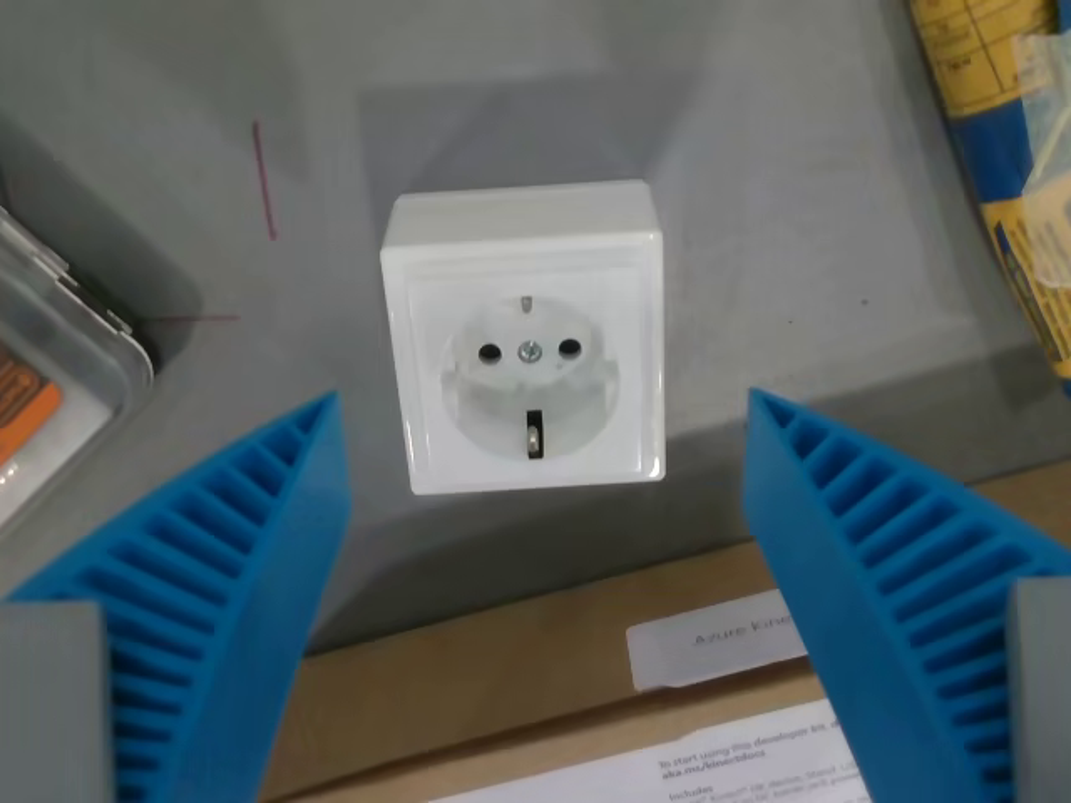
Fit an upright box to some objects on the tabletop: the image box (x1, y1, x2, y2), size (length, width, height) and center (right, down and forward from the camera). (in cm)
1. white power socket: [382, 181, 666, 494]; [6.0, 5.9, 5.1]; [-0.2, -1.8, 24.6] cm

